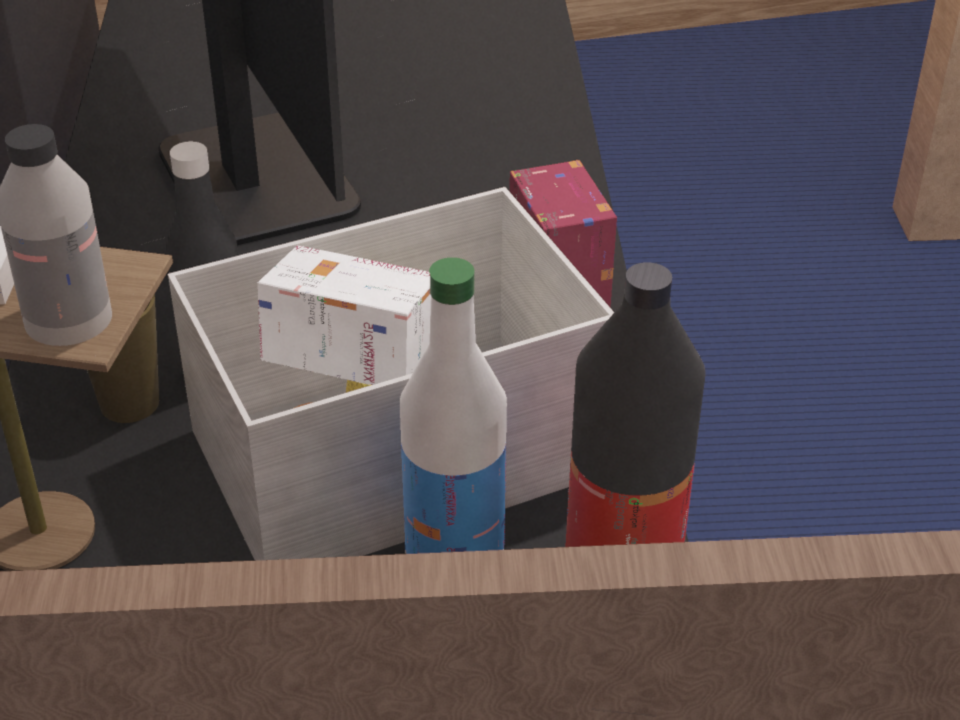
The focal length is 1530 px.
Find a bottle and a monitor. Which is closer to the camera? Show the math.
Bottle: at (51, 242), depth ~ 97.7 cm
Monitor: at (303, 99), depth ~ 136.2 cm
Compare the depths: 97.7 < 136.2
Closer: bottle
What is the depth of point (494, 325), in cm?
141.5
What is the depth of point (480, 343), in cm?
142.1
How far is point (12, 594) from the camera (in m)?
0.52
